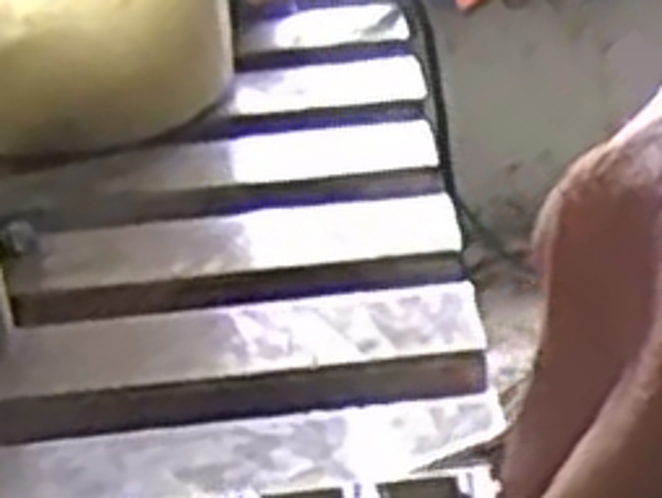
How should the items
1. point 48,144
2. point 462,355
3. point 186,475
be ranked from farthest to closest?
point 48,144, point 462,355, point 186,475

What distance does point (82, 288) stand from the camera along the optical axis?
0.67 m

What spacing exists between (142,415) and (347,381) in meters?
0.07

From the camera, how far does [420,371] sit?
23.42 inches

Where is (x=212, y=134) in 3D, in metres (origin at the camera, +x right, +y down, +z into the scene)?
(-0.051, -0.050, 0.779)

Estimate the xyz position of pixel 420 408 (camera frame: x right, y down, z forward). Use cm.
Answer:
(2.9, 5.2, 57.1)

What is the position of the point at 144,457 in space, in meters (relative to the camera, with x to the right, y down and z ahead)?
(-0.058, 0.065, 0.557)

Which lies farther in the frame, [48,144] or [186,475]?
[48,144]

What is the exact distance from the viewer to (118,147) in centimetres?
77.1

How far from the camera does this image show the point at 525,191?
2.44 metres

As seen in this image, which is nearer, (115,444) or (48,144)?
(115,444)

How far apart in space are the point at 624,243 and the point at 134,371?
0.40 m

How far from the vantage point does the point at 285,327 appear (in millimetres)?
620

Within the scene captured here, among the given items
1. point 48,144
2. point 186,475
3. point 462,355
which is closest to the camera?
point 186,475

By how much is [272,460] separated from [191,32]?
276 mm

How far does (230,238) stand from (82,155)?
11.1cm

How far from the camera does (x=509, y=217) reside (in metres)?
2.41

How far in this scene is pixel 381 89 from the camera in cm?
82.0

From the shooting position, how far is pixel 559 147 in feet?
8.10

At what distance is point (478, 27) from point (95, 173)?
1568mm

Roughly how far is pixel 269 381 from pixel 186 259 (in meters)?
0.09

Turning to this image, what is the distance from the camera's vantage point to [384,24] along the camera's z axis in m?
0.91
